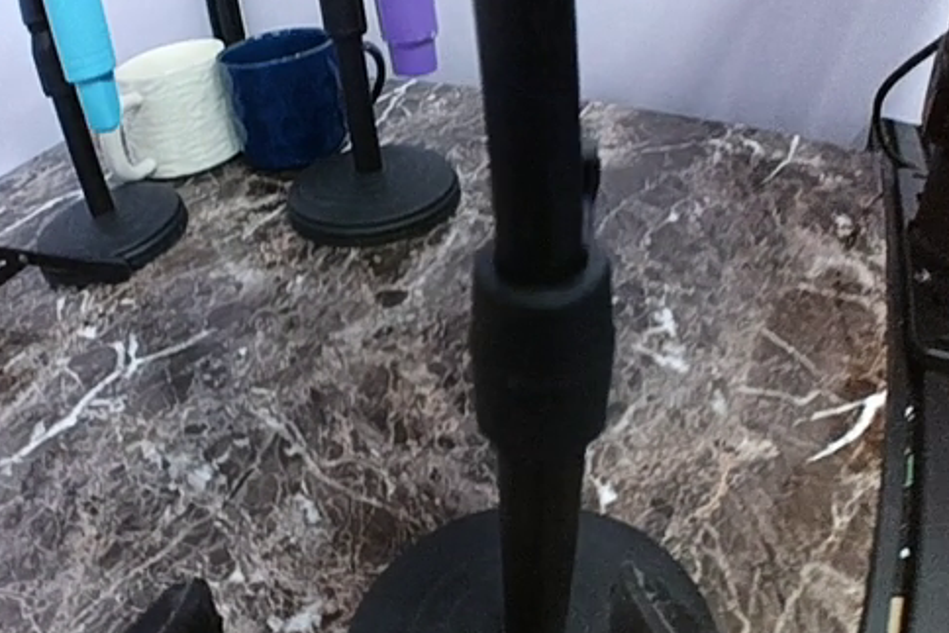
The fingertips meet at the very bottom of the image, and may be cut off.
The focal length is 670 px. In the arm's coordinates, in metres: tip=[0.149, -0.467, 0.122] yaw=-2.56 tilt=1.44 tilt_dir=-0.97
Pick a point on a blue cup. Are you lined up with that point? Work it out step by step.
Blue cup: pixel (285, 73)
Where the gripper would land, going straight down: below the picture
Gap right in the picture ≈ -0.082 m
Gap up in the picture ≈ 0.387 m
Picture right, in the arm's axes = (cos(yaw), sin(yaw)) = (cos(-2.56), sin(-2.56)) = (-0.836, -0.549)
Picture up, in the arm's axes = (-sin(yaw), cos(yaw)) = (0.549, -0.836)
Move = gap right × picture right + gap up × picture up = -0.082 × (-0.836, -0.549) + 0.387 × (0.549, -0.836) = (0.281, -0.279) m
Goal = tip + move = (0.149, -0.467) + (0.281, -0.279) = (0.430, -0.746) m
Length of the move = √(0.281² + (-0.279)²) = 0.396 m
Lined up (within 0.02 m)? 0.396 ≥ 0.02, so no
